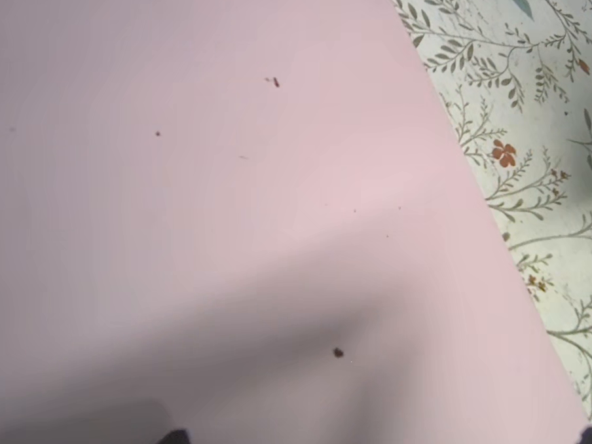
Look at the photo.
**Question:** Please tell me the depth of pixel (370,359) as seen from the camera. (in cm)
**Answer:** Maybe 13.6 cm.

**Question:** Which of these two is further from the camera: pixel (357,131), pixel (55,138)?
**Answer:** pixel (357,131)

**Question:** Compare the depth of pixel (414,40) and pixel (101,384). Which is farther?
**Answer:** pixel (414,40)

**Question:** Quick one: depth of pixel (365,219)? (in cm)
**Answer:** Approximately 15.0 cm.

